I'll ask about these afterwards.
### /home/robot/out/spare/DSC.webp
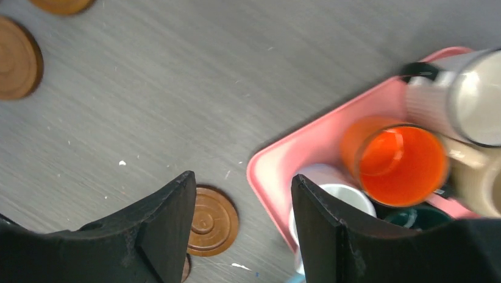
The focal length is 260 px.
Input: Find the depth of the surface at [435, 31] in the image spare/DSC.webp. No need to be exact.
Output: 12 inches
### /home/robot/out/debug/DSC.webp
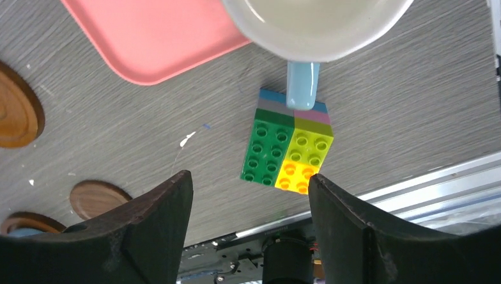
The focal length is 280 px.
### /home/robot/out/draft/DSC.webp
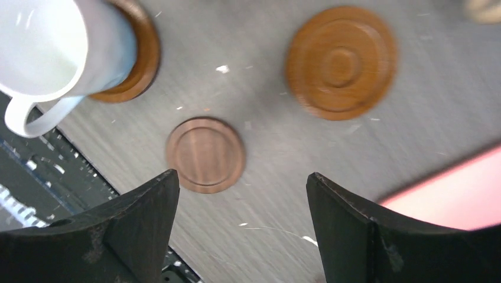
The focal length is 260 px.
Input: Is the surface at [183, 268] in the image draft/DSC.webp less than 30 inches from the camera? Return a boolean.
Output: True
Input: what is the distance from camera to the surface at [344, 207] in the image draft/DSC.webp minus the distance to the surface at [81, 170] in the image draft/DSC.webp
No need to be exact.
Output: -8 inches
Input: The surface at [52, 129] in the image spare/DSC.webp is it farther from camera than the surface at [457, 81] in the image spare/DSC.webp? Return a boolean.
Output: True
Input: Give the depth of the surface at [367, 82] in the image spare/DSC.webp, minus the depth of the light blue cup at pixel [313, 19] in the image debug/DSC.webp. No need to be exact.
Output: 8 inches
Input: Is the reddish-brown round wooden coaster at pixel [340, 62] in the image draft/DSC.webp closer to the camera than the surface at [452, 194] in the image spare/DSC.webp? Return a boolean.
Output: True
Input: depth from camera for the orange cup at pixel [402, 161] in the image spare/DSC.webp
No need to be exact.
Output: 13 inches
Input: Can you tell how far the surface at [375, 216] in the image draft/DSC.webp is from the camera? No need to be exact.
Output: 3 inches
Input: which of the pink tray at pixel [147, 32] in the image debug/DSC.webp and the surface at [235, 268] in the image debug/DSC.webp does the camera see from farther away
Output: The surface at [235, 268] in the image debug/DSC.webp
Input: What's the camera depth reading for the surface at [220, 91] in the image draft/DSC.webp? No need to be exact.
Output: 11 inches
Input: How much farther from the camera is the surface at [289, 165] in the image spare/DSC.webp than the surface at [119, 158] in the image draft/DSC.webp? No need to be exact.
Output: 2 inches
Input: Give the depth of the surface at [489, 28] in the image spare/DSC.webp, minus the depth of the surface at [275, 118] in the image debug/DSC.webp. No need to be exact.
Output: 3 inches
